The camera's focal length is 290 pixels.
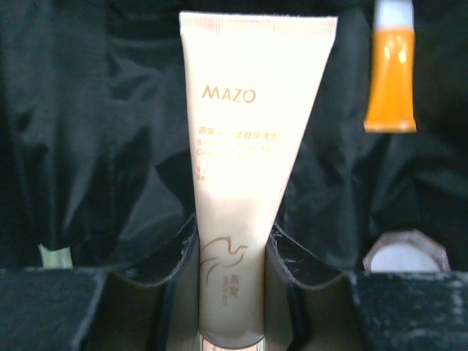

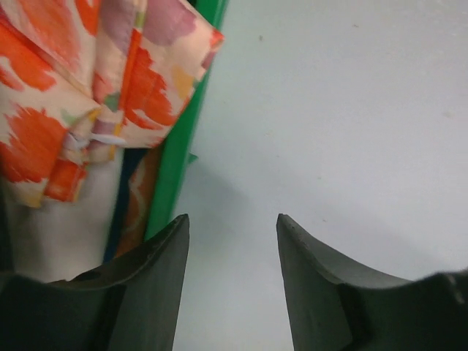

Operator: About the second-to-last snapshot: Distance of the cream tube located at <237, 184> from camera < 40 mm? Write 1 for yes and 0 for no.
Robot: 0
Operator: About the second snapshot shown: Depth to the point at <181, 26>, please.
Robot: Approximately 90 mm.
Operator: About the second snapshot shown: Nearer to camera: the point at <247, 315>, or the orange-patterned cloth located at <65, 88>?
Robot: The orange-patterned cloth located at <65, 88> is the nearer one.
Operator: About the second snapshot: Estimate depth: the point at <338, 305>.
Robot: It's roughly 62 mm from the lens.
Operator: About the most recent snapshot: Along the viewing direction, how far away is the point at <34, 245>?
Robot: About 155 mm.
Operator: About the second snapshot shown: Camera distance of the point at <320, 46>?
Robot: It's about 175 mm away.
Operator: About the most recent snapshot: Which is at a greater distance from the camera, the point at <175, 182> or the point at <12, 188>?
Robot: The point at <175, 182>, I'd say.
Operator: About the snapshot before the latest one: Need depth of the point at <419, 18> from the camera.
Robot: Looks like 255 mm.
